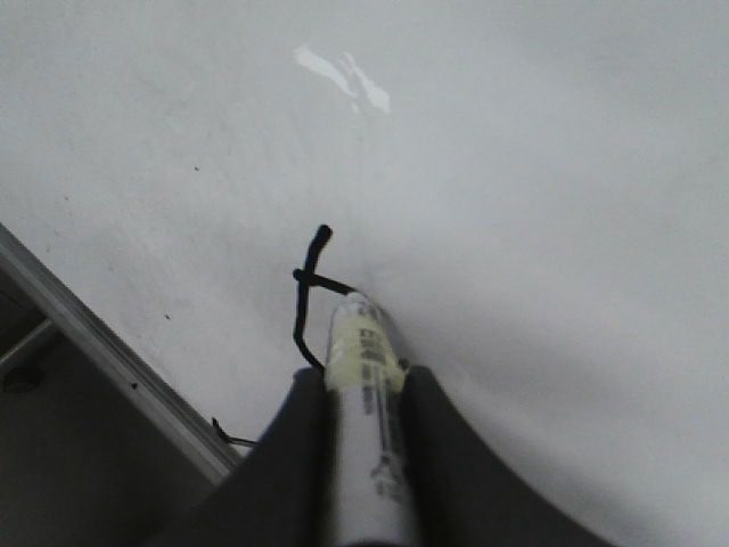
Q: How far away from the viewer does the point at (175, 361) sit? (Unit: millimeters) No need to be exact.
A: 245 mm from the camera.
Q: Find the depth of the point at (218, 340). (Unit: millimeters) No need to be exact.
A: Around 229 mm.
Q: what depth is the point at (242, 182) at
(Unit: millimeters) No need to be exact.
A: 209 mm.
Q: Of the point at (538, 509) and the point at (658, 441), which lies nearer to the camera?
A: The point at (538, 509).
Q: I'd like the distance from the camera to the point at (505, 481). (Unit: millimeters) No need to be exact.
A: It's roughly 75 mm from the lens.
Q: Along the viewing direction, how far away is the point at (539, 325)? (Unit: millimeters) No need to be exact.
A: Close to 162 mm.
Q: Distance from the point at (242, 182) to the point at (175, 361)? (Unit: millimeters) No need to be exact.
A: Estimated: 90 mm.
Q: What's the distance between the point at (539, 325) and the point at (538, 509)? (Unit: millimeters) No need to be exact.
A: About 98 mm, straight-line.
